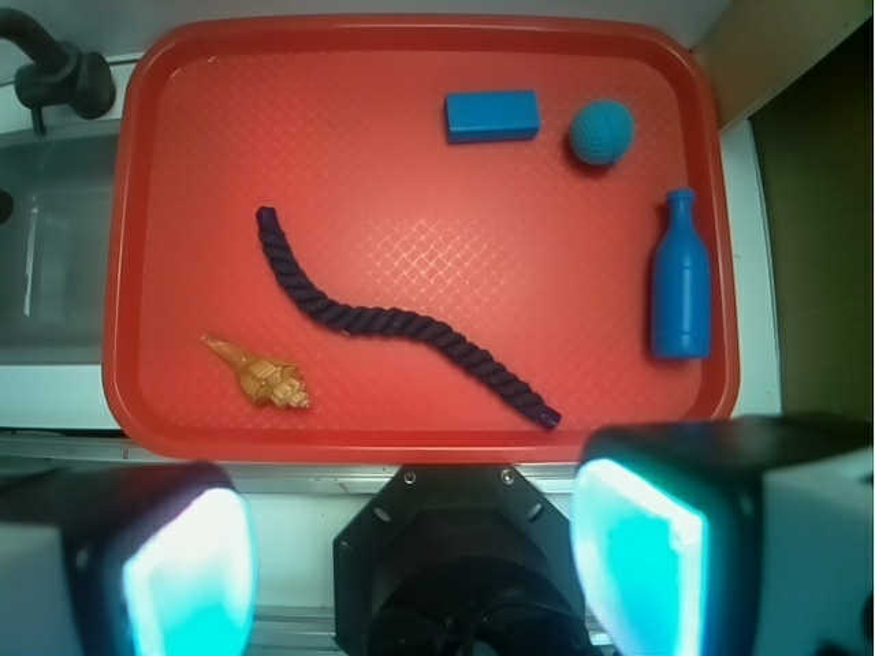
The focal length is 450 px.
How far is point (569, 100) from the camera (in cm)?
30.8
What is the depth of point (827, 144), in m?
0.250
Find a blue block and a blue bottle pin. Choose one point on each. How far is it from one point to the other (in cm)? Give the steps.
Blue block: at (492, 116), depth ≈ 29.0 cm
Blue bottle pin: at (680, 280), depth ≈ 27.5 cm
Gap across the image ≈ 15.8 cm
Depth gap = 29.0 - 27.5 = 1.5 cm
Total distance = √(gap across the image² + depth gap²) = √(15.8² + 1.5²) = 15.9 cm
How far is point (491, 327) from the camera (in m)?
0.294
